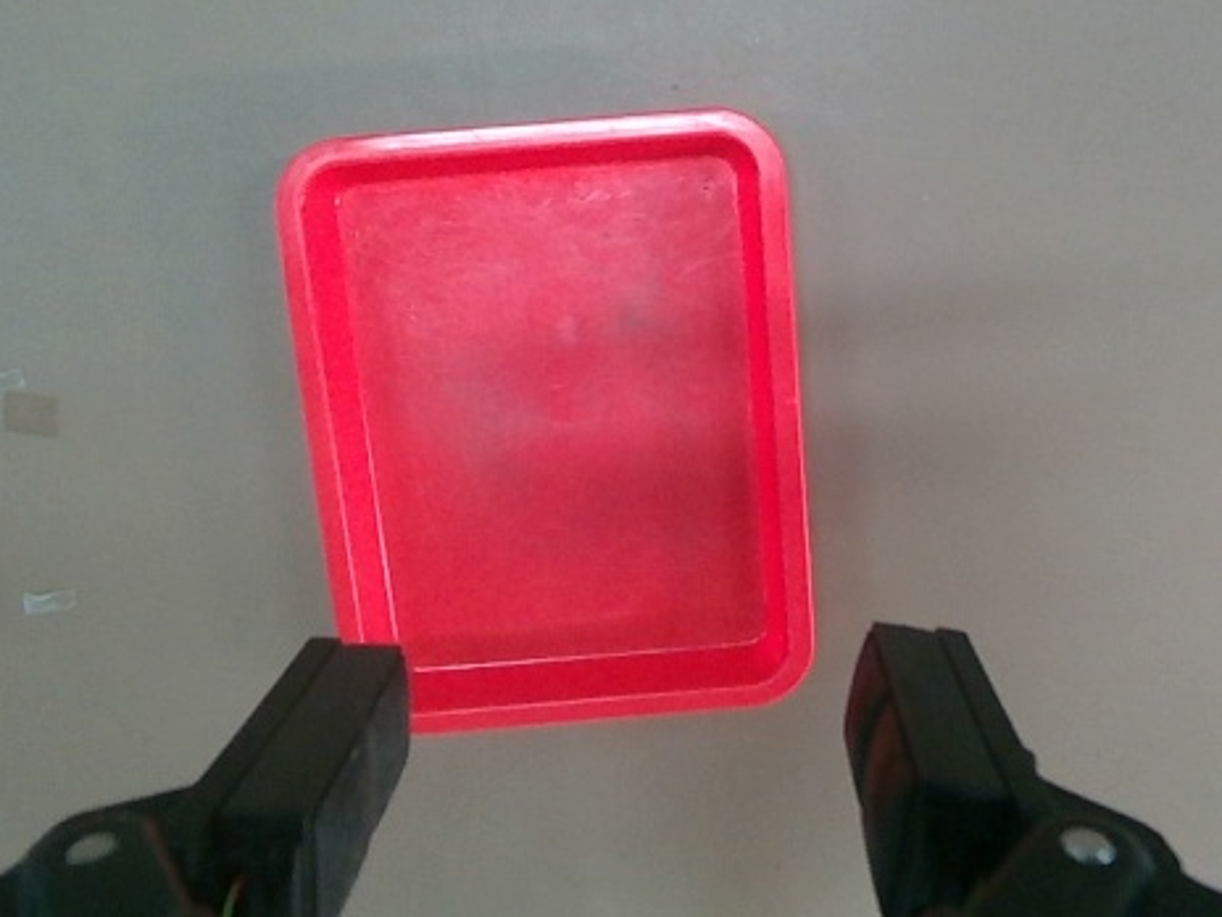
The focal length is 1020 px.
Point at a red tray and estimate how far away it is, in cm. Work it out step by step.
Pixel: (546, 312)
Edges: (526, 127), (572, 718)
Span in the image = sqrt((572 - 526)^2 + (718 - 127)^2) = 593 px
Actual span ≈ 33.1 cm
Depth = focal length * actual span / span in the image = 1020 * 33.1 / 593 = 56.9 cm
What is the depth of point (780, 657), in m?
0.58
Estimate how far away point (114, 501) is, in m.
0.58
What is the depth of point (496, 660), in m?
0.60
